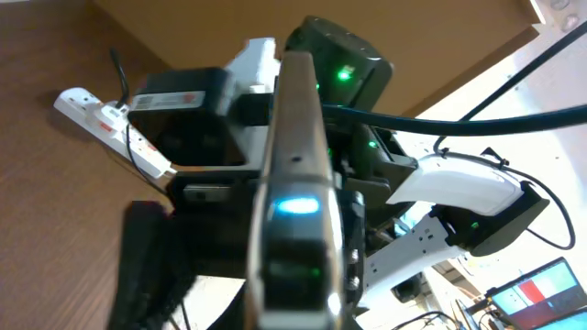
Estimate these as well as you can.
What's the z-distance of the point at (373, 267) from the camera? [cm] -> around 48.6 centimeters
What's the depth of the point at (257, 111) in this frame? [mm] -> around 123 millimeters
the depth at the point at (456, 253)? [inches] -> around 16.2 inches
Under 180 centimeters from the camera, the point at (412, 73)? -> yes
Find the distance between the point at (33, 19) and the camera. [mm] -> around 567 millimeters
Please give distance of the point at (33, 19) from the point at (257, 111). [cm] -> around 70.6 centimeters
